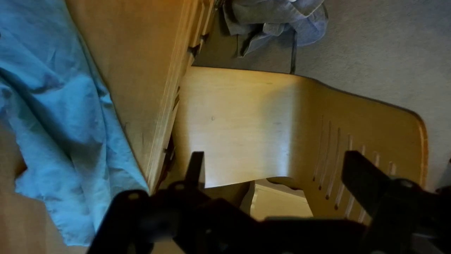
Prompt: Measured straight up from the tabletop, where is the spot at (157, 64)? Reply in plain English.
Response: Relative to the tabletop, the height of the spot at (157, 64) is 0 millimetres.

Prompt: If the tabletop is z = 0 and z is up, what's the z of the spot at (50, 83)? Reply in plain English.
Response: Relative to the tabletop, the height of the spot at (50, 83) is 31 millimetres.

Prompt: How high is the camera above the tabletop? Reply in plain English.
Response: The lens's height over the tabletop is 372 millimetres.

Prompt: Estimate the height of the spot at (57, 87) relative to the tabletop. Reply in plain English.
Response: The spot at (57, 87) is 33 millimetres above the tabletop.

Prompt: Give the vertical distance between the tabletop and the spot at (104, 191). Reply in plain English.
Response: The spot at (104, 191) is 47 millimetres above the tabletop.

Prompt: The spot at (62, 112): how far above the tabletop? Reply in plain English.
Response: Measured up from the tabletop, the spot at (62, 112) is at 24 millimetres.

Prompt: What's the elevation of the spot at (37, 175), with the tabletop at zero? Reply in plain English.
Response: Relative to the tabletop, the height of the spot at (37, 175) is 55 millimetres.

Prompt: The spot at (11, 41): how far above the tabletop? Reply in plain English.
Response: The spot at (11, 41) is 44 millimetres above the tabletop.

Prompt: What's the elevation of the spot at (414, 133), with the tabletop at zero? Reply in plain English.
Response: Relative to the tabletop, the height of the spot at (414, 133) is 30 millimetres.

